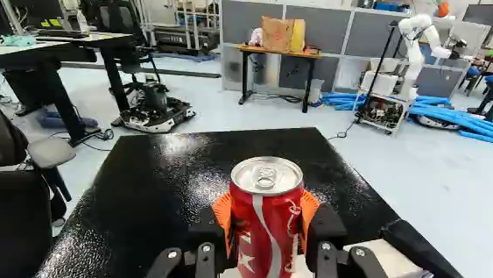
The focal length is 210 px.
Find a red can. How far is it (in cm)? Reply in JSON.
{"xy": [263, 245], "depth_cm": 16.7}
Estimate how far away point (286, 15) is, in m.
2.625
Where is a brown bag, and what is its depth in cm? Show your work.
Pixel: (277, 30)
Opposite edges: (262, 33), (290, 36)
Size in pixels = sqrt((290 - 262)**2 + (36 - 33)**2) = 28 px
Real size ~ 29.8 cm
Distance = focal length * real size / size in pixels = 210 * 29.8 / 28 = 223.5 cm
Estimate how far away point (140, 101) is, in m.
2.193
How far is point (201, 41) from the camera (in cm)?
517.5
